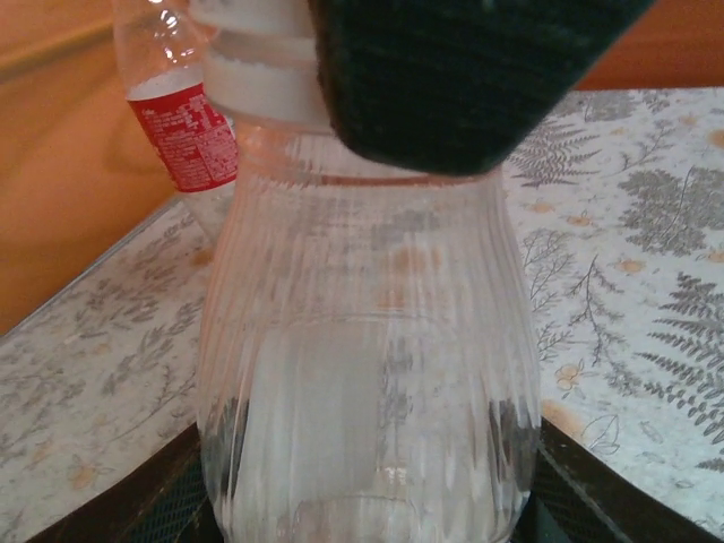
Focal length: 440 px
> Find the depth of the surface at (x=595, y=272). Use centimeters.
31.2
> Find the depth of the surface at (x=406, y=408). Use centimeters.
6.6
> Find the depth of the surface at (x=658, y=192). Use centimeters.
36.4
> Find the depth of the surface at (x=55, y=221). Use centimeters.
46.6
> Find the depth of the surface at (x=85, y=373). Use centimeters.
33.9
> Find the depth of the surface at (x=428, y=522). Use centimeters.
6.3
